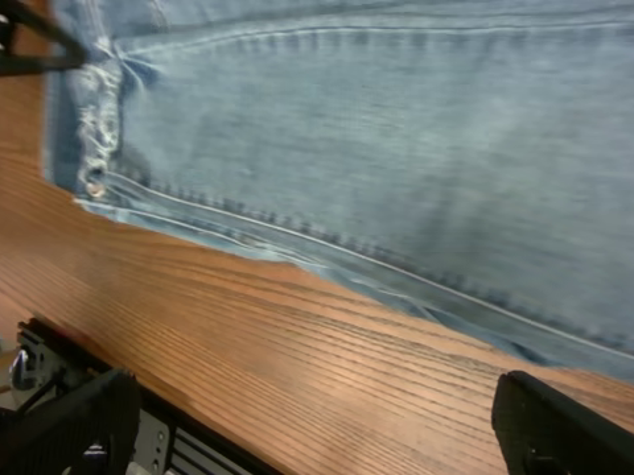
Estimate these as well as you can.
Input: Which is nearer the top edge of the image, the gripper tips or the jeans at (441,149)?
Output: The jeans at (441,149).
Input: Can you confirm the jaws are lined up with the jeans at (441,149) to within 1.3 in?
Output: No.
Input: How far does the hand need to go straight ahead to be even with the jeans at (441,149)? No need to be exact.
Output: 22 cm.
